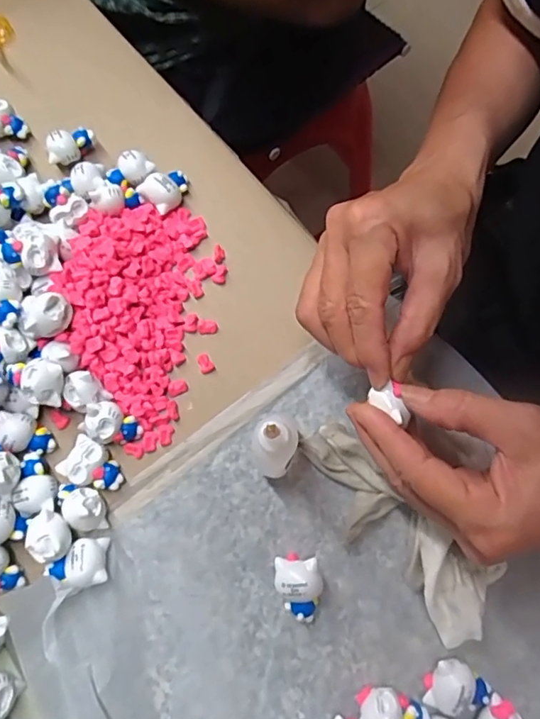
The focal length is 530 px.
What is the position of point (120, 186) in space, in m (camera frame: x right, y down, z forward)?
(-0.099, -0.116, 0.355)

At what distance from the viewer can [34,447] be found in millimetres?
317

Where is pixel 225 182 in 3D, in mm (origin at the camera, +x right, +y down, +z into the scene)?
(-31, -124, 371)

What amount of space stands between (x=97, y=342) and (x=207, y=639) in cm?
17.9

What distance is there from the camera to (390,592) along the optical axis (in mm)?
299

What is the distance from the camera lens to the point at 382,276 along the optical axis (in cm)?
24.5

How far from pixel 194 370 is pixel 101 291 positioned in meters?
0.074

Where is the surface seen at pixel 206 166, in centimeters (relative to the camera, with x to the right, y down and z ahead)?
(-4.4, -13.6, 37.4)

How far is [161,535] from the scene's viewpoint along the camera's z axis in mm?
311

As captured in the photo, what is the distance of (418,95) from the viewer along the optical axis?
150.6 cm

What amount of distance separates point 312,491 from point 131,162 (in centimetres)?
24.1

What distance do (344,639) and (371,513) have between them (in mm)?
71

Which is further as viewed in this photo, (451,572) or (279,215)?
(279,215)

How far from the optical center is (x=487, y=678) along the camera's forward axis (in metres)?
0.283

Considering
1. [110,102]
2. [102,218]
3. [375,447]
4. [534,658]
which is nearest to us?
[375,447]

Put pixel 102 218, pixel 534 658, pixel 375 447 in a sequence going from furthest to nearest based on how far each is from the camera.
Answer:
pixel 102 218, pixel 534 658, pixel 375 447

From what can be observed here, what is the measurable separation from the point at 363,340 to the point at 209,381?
0.119 metres

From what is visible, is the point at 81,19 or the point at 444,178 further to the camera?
the point at 81,19

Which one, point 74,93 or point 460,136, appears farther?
point 74,93

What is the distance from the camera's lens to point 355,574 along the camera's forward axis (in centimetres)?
30.4

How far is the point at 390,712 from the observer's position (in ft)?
0.871

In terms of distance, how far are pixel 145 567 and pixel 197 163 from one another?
266mm

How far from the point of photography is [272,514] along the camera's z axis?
31.4cm
